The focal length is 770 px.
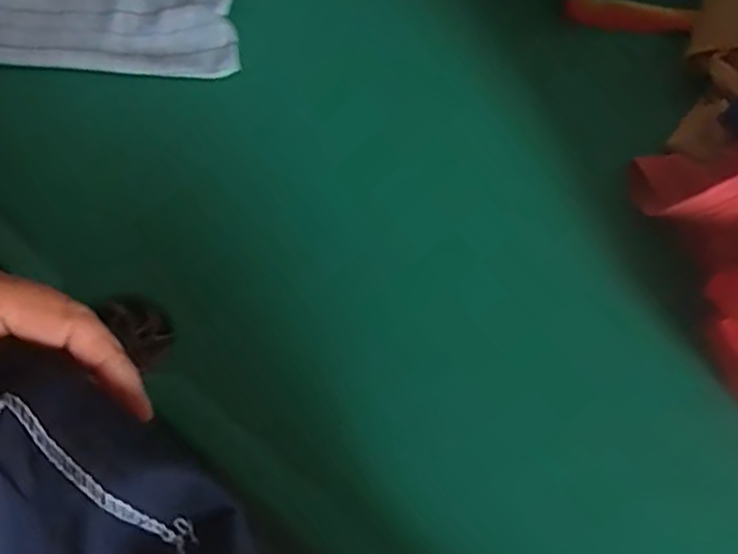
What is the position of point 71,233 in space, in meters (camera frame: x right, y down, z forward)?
(-0.214, -0.031, 0.519)

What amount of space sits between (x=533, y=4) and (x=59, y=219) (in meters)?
0.418

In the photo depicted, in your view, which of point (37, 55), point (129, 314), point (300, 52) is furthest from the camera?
point (300, 52)

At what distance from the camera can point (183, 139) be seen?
0.534 metres

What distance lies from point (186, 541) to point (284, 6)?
1.501 ft

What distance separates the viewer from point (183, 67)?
532mm

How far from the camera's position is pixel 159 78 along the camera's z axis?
20.64 inches

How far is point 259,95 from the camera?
0.546 m

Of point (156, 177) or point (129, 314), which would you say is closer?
point (129, 314)

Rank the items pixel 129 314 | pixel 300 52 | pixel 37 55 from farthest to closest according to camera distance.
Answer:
pixel 300 52 → pixel 37 55 → pixel 129 314

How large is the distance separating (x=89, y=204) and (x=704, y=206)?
37.7 cm

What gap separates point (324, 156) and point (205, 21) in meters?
0.130

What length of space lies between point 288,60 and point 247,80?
0.036 metres

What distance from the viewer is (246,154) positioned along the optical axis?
54.3 cm

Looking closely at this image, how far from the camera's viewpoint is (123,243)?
1.734 ft

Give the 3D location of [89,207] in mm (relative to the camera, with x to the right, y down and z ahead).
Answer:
(-201, -50, 523)

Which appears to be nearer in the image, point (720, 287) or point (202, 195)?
point (720, 287)

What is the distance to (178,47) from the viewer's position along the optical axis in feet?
1.763

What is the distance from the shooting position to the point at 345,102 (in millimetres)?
565

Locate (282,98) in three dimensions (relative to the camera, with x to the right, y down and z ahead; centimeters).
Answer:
(-6.5, -12.8, 55.1)

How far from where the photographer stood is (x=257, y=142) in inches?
21.46

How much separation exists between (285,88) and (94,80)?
13.7 centimetres

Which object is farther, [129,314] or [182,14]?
[182,14]
